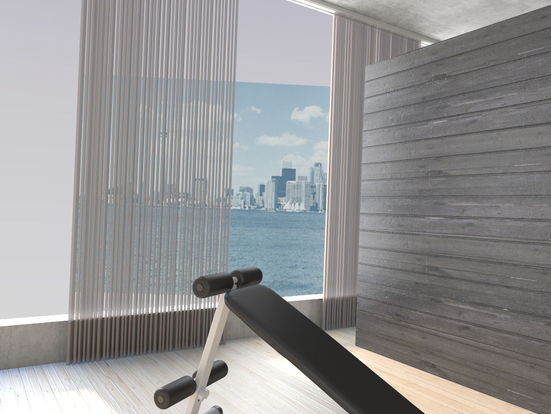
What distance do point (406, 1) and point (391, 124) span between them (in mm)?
1230

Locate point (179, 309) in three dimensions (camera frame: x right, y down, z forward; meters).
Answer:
(-0.70, 0.75, 3.48)

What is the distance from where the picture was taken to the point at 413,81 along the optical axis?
327 centimetres

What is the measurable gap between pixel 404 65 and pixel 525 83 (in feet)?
3.04

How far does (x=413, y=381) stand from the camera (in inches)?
115

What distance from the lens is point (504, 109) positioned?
2707 millimetres

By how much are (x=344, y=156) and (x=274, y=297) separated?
2.43m

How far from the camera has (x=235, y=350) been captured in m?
3.41

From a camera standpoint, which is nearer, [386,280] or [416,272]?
[416,272]

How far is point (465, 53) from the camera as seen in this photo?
9.64ft

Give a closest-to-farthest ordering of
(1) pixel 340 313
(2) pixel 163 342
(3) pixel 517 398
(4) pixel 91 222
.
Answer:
(3) pixel 517 398, (4) pixel 91 222, (2) pixel 163 342, (1) pixel 340 313

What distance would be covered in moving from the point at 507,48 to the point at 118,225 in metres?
2.58

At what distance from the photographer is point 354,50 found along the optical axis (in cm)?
422

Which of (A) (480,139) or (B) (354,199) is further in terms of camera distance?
(B) (354,199)

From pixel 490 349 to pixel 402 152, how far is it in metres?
1.38

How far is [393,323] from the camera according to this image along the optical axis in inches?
132

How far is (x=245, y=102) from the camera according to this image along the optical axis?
32821mm

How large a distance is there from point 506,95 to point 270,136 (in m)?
30.5

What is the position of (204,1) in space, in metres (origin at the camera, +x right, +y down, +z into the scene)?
(-0.51, -1.47, 3.43)

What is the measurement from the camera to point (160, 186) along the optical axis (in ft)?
10.7

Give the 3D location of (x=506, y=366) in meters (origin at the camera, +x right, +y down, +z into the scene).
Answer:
(1.28, 0.88, 2.64)

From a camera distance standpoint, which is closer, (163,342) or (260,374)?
(260,374)

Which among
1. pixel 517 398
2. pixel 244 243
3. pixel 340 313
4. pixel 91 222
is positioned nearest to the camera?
pixel 517 398
